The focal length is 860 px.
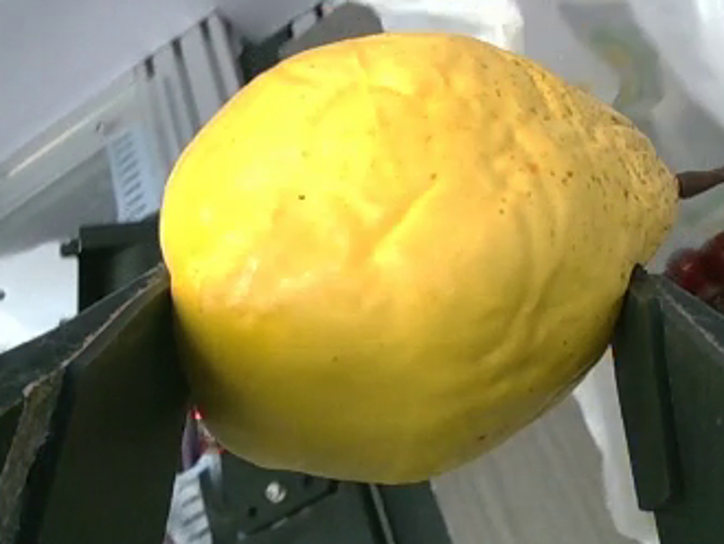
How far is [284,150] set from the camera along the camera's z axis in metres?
0.12

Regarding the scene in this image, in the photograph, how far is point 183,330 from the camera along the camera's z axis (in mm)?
130

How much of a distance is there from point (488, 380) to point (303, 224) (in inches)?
1.32

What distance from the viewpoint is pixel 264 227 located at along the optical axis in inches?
4.64

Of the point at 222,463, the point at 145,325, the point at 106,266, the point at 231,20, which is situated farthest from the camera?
the point at 231,20

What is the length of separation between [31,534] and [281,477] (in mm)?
439

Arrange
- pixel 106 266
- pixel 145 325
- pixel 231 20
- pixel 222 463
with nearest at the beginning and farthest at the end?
pixel 145 325 → pixel 106 266 → pixel 222 463 → pixel 231 20

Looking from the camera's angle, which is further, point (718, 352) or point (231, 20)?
point (231, 20)

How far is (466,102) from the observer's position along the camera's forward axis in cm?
12.4

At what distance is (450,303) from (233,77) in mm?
588

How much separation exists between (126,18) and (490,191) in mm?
646

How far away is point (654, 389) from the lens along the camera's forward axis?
12.7cm

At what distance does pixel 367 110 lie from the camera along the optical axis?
12.1 centimetres

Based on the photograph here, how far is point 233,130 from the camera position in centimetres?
12.8

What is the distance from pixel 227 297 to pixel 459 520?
37.2 cm

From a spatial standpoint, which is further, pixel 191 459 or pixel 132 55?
pixel 132 55

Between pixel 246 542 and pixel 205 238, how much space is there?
43.1cm

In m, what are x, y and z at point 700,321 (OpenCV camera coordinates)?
(0.045, 0.007, 0.113)

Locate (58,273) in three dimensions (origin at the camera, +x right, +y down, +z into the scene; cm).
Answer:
(-15.2, -0.1, 44.6)

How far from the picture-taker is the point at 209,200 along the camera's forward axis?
12.4 centimetres

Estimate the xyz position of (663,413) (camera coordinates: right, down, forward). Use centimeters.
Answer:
(4.4, 2.0, 12.3)

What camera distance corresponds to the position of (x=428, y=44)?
0.432 ft
